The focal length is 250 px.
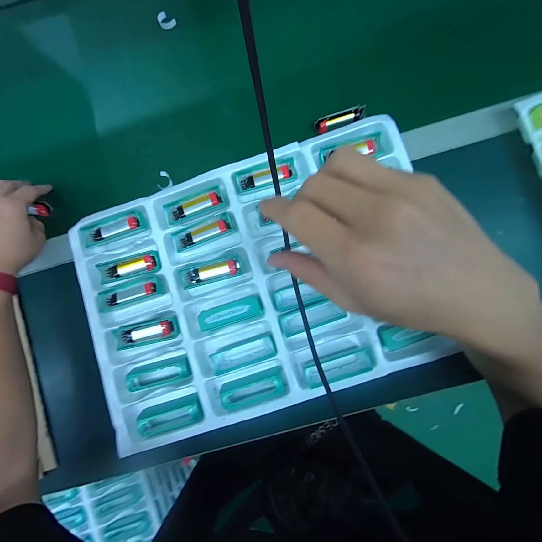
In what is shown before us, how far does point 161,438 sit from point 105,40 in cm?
58.8

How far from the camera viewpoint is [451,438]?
39.46 inches

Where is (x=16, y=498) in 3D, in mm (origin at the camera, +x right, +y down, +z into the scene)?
(-244, 218, 238)

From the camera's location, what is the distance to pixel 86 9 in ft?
1.30

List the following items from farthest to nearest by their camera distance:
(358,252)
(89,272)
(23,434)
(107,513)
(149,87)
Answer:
(107,513)
(149,87)
(89,272)
(23,434)
(358,252)

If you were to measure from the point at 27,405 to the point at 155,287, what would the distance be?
7.16 inches

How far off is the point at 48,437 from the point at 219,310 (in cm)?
28.6

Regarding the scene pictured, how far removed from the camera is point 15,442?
0.823 ft

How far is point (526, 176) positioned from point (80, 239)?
0.59 m

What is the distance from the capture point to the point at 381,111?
0.69m

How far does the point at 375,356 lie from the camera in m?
0.30

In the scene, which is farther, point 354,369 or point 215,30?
point 215,30

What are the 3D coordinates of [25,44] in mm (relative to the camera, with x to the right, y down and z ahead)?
(-402, -372, 407)

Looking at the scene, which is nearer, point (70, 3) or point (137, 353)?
point (137, 353)

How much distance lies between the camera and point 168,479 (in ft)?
1.67

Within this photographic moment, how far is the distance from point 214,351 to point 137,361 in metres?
0.10

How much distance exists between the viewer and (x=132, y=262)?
33.3cm

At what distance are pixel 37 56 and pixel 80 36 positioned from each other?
3.41 inches

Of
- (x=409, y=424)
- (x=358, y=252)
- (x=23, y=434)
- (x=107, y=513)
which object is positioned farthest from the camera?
(x=409, y=424)

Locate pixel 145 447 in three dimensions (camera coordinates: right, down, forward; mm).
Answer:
(-154, 216, 304)

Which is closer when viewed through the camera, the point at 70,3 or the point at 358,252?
the point at 358,252

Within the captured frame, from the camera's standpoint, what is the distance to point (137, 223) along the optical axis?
337 mm

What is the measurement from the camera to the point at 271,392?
30.5cm
